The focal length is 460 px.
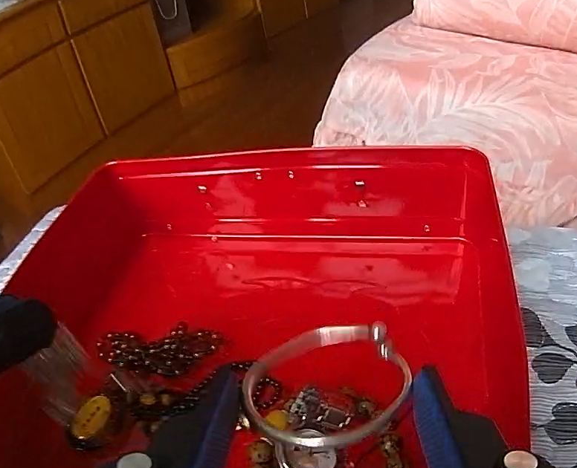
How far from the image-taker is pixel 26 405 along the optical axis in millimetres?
213

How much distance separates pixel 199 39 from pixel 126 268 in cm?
169.1

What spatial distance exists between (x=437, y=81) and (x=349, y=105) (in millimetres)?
139

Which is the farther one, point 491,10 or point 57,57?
point 57,57

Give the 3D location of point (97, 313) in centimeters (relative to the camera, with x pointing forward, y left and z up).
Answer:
(27.8, 12.5, -5.0)

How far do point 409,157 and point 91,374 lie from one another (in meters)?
0.219

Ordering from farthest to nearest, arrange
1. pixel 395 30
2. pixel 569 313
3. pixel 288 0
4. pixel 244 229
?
pixel 288 0, pixel 395 30, pixel 244 229, pixel 569 313

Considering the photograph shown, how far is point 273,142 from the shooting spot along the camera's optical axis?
143.3 cm

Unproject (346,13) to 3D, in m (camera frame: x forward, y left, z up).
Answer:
(2.546, -0.327, 1.347)

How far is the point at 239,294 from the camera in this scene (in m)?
0.271

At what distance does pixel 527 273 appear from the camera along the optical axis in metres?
0.238

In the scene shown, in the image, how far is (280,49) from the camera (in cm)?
212.4

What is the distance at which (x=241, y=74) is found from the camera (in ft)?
6.340

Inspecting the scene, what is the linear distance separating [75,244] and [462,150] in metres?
0.235

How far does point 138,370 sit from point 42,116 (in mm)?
1420

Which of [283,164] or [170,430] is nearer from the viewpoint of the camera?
[170,430]

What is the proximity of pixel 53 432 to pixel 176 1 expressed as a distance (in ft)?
6.057

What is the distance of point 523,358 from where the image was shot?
0.426 ft

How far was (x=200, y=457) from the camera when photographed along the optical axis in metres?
0.081

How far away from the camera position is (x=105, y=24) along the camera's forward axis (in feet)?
4.659

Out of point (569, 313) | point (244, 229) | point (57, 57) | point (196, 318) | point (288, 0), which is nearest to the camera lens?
point (569, 313)

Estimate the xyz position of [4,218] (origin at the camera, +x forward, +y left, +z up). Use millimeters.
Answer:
(1453, 1047, 69)

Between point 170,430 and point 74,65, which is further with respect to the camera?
point 74,65
